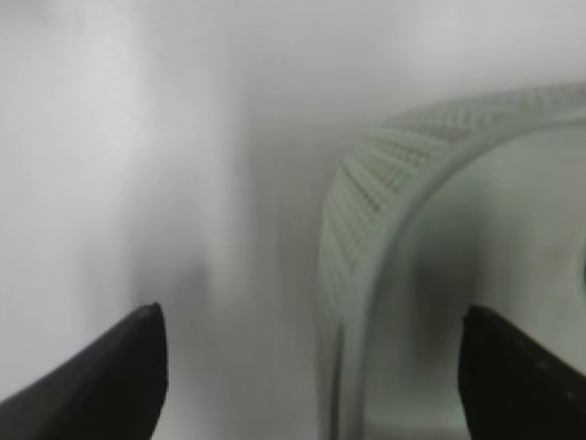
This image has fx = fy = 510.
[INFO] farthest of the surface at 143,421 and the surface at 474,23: surface at 474,23
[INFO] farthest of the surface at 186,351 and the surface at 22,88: surface at 186,351
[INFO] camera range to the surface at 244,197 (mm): 168
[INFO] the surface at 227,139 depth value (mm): 162
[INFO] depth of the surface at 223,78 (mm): 157
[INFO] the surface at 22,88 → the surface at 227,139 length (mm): 61
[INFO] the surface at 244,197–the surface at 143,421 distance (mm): 79
